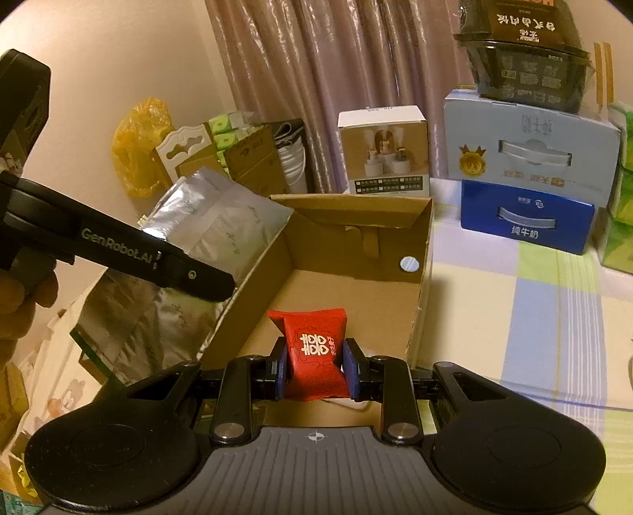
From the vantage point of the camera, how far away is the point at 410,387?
76 millimetres

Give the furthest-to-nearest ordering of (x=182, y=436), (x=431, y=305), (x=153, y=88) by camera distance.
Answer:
(x=153, y=88) → (x=431, y=305) → (x=182, y=436)

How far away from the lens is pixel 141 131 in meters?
1.083

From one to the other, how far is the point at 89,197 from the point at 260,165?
2.906 ft

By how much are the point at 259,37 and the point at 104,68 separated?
2.834 ft

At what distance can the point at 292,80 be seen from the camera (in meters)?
1.315

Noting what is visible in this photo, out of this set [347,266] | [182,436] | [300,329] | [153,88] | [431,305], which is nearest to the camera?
[182,436]

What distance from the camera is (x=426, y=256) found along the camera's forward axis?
206 millimetres

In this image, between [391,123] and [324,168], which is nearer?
[391,123]

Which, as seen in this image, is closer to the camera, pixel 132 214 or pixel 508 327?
pixel 508 327

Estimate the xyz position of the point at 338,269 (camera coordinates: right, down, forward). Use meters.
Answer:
(0.032, -0.006, 0.419)

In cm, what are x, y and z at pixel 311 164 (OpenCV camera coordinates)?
(-2.4, -61.8, 159.6)

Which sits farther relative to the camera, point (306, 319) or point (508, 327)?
point (508, 327)

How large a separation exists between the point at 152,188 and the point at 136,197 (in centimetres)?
18.5

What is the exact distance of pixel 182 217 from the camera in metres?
0.176

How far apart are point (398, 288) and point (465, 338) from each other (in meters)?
0.115

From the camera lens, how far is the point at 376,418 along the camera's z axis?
0.258m

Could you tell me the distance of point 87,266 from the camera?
1184mm

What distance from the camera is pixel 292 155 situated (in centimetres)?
138.6

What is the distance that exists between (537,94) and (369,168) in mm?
285

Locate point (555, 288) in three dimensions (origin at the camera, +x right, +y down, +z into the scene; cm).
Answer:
(33.1, 2.0, 30.9)

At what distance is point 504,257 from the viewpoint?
379 mm

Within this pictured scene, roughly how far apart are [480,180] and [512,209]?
0.068m
